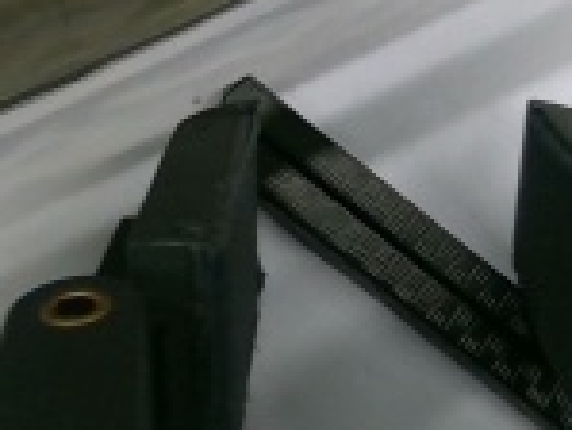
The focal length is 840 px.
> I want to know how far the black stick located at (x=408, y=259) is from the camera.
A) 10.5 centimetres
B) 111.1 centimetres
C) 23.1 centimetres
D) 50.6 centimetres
A) 10.5 centimetres
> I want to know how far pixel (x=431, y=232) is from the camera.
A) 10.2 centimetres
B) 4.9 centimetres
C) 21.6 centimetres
A) 10.2 centimetres
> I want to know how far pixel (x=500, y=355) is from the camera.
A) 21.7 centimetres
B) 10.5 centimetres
B) 10.5 centimetres
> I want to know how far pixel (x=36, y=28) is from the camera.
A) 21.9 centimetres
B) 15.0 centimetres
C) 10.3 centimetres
C) 10.3 centimetres
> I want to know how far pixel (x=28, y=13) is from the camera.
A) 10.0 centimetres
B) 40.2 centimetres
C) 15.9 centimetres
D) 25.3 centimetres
A) 10.0 centimetres
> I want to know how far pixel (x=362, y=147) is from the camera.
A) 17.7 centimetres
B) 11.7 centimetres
B) 11.7 centimetres
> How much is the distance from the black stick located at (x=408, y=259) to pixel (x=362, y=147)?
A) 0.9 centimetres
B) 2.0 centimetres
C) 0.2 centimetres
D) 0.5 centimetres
B) 2.0 centimetres
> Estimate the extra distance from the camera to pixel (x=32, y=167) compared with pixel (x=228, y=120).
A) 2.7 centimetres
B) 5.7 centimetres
A) 2.7 centimetres
